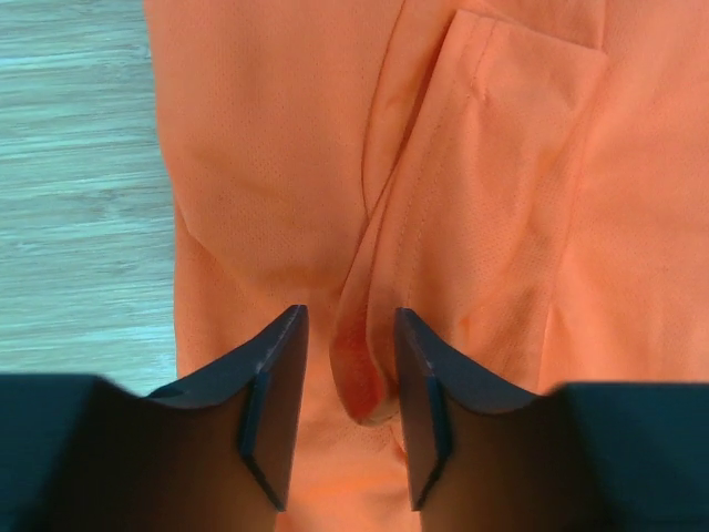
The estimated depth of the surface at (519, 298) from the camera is 17 centimetres.
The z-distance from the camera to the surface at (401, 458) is 18 centimetres.
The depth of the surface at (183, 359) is 16 centimetres.
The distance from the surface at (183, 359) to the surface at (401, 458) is 10 centimetres.
